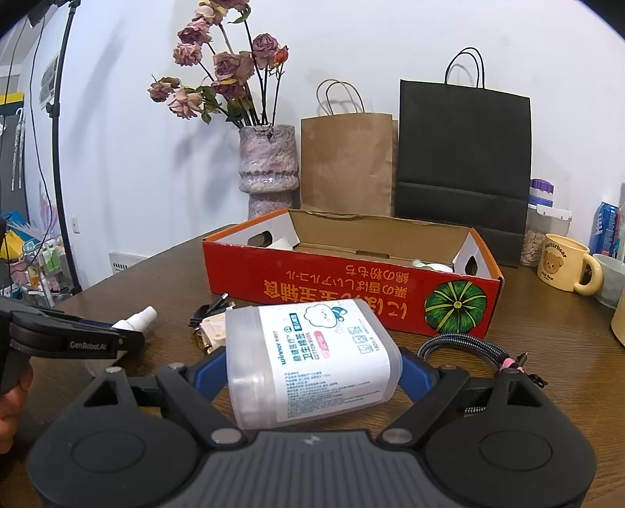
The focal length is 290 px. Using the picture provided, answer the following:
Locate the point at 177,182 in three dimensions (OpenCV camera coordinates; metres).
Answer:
(-0.437, -0.321, 0.816)

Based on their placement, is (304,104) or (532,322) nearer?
(532,322)

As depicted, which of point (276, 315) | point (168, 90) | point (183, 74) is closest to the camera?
point (276, 315)

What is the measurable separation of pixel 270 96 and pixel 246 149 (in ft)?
0.634

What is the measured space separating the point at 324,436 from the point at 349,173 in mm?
570

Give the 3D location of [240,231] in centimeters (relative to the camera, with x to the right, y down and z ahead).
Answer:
(-10.5, -7.2, 39.9)

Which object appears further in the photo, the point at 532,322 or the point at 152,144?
the point at 152,144

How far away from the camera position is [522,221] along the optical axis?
1.383 feet

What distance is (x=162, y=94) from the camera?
20.84 inches

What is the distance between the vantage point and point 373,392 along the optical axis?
123mm

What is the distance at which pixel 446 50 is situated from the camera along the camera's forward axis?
16.92 inches

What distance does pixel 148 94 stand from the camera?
0.727 metres

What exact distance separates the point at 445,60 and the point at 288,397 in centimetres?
68.9

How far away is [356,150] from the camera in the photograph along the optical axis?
0.542 meters

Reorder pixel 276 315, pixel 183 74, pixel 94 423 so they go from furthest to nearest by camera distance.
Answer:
pixel 183 74
pixel 276 315
pixel 94 423

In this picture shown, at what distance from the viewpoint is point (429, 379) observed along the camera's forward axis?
102mm

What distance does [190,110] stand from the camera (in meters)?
0.487

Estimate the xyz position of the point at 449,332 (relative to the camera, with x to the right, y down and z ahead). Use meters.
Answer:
(0.132, 0.049, 0.257)

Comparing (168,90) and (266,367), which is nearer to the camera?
(266,367)

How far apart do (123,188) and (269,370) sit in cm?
116.9

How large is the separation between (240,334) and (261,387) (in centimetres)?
3.0

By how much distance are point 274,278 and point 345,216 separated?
0.757 ft

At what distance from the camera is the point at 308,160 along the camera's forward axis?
0.605 meters
